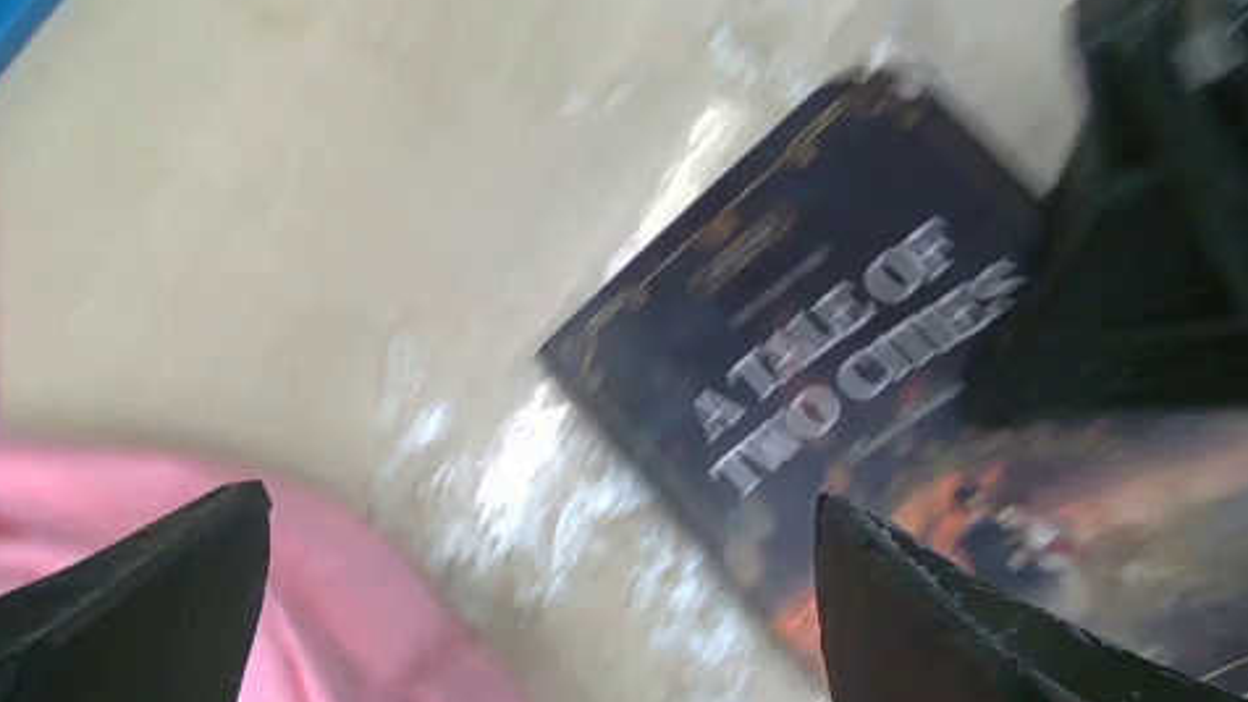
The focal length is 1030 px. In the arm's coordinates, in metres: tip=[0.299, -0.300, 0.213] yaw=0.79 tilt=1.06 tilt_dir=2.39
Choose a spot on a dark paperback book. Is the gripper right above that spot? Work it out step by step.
Dark paperback book: at (772, 360)
Going straight down, the gripper lands at: (588, 547)
Error right in the picture ≈ 0.058 m
Error up in the picture ≈ 0.058 m
Picture right, in the arm's axes = (cos(yaw), sin(yaw)) = (cos(0.79), sin(0.79)) = (0.704, 0.710)
Picture up, in the arm's axes = (-sin(yaw), cos(yaw)) = (-0.710, 0.704)
Move = error right * picture right + error up * picture up = 0.058 * (0.704, 0.710) + 0.058 * (-0.710, 0.704) = (0.000, 0.082) m
New position = tip + move = (0.299, -0.300) + (0.000, 0.082) = (0.299, -0.218) m
Distance to move = sqrt(0.000^2 + 0.082^2) = 0.082 m
Lined up (within 0.02 m)? 0.082 >= 0.02, so no
